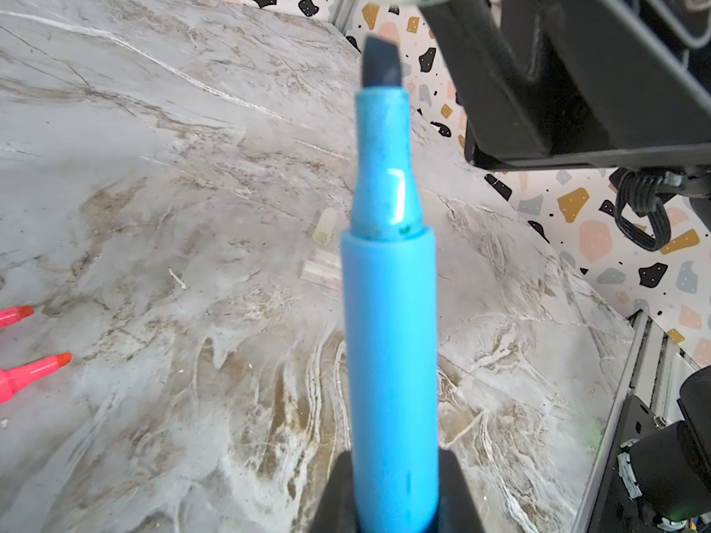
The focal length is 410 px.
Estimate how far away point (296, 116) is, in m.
0.491
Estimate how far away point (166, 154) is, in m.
0.349
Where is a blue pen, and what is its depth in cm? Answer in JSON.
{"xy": [388, 244], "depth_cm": 5.9}
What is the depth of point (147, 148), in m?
0.343
